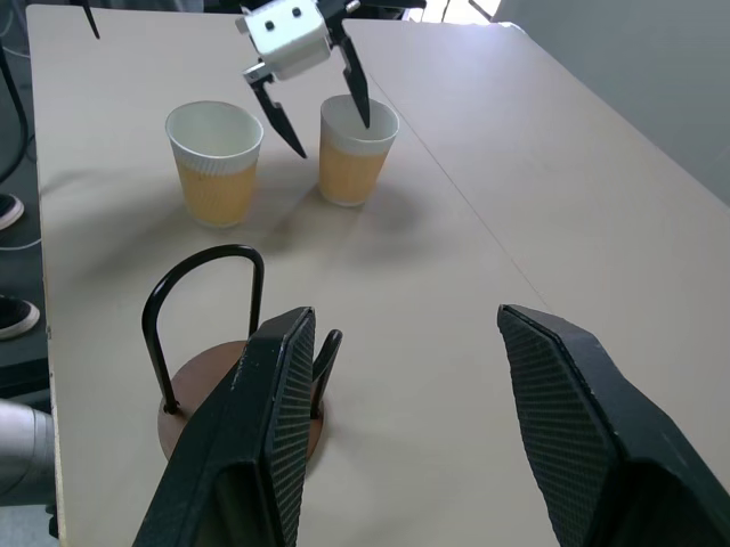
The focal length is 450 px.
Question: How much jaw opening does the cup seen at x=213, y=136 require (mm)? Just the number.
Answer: 65

